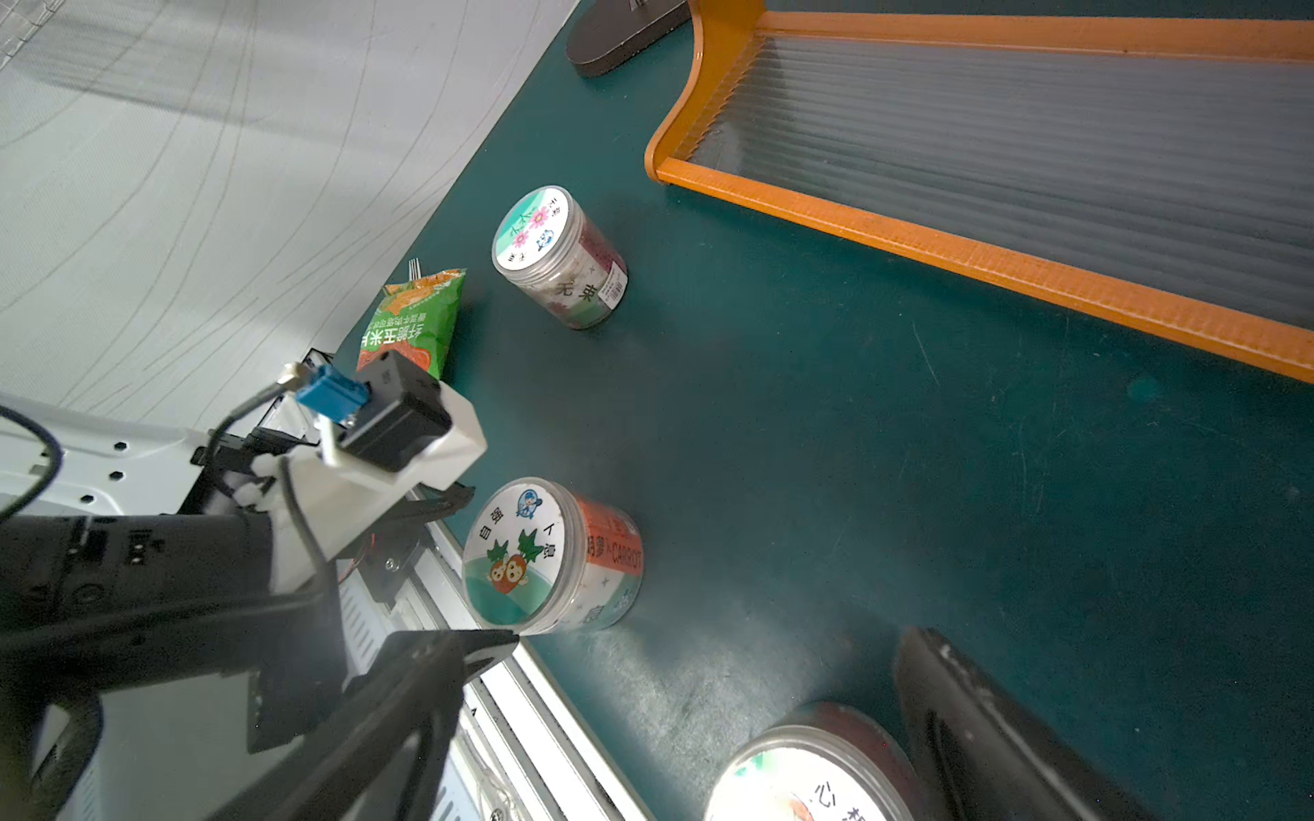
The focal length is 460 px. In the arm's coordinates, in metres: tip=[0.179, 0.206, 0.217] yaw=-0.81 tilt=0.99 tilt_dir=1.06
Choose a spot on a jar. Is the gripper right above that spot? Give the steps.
Jar: at (554, 254)
Where the gripper would land: (824, 653)
Gap right in the image: about -0.158 m
Gap up in the image: about 0.260 m
Image right, in the arm's axes = (cos(yaw), sin(yaw)) = (cos(-0.81), sin(-0.81)) = (0.689, -0.724)
Image up, in the arm's axes = (-sin(yaw), cos(yaw)) = (0.724, 0.689)
Move = gap right * image right + gap up * image up = -0.158 * (0.689, -0.724) + 0.260 * (0.724, 0.689) = (0.079, 0.294) m
Goal = tip + move = (0.179, 0.206) + (0.079, 0.294) = (0.258, 0.500) m
Length of the move = sqrt(0.079^2 + 0.294^2) = 0.304 m
Lined up (within 0.02 m)? 0.304 >= 0.02, so no
